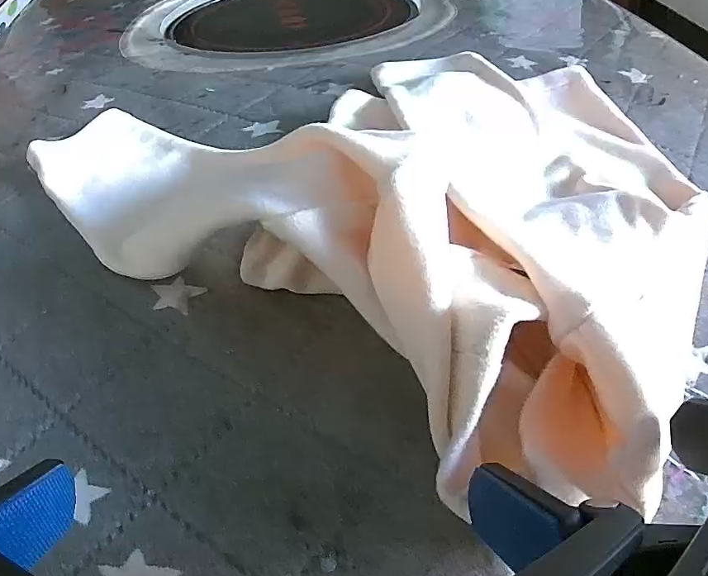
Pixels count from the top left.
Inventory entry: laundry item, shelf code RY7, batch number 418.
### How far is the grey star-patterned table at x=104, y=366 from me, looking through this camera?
around 22.5 centimeters

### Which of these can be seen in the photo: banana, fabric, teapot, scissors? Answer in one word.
Fabric

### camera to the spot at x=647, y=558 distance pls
around 8.5 centimeters

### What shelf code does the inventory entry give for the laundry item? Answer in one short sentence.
The shelf code is RY7.

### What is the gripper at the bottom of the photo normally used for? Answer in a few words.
Grasping and picking up objects

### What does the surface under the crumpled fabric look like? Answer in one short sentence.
It is a dark grey surface with pale stars and stitched-looking lines on it.

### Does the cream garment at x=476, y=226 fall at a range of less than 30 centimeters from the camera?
yes

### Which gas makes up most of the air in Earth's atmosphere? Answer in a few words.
Nitrogen gas

